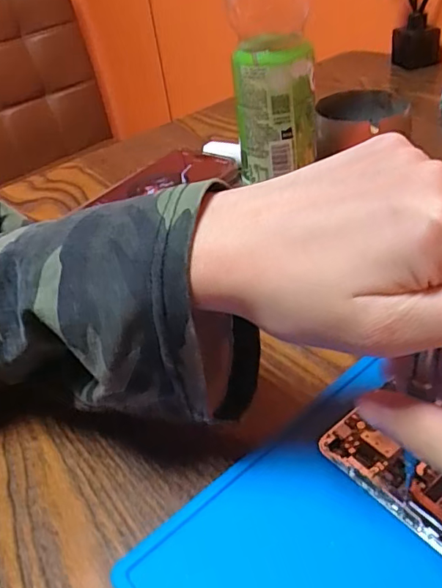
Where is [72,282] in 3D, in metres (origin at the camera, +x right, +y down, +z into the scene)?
(-0.056, -0.005, 0.205)

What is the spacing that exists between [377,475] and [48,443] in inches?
6.42

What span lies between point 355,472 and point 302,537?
35 millimetres

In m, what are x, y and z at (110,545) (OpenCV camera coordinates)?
(-0.047, 0.107, 0.235)

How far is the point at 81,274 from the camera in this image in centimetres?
20.4

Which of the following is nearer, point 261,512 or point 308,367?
point 261,512

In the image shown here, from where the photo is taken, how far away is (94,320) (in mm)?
204

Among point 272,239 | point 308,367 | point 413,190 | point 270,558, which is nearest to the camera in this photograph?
point 413,190

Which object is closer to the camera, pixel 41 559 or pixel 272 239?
pixel 272 239

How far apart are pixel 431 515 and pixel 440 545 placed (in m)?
0.011

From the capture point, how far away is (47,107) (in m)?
1.306

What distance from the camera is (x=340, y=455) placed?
24.6cm

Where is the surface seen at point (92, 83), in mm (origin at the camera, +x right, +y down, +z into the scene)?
(-322, -530, 1331)

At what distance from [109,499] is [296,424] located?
0.094 metres

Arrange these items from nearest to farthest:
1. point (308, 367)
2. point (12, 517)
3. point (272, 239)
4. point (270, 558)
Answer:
point (272, 239)
point (270, 558)
point (12, 517)
point (308, 367)

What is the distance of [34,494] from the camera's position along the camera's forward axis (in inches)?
10.19

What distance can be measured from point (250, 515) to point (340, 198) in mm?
144

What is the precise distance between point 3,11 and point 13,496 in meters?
1.242

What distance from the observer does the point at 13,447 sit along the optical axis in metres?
0.283

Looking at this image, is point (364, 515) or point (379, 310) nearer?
point (379, 310)

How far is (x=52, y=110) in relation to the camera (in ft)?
4.324

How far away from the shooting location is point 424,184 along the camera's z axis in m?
0.152

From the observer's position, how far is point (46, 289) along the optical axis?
0.210 m
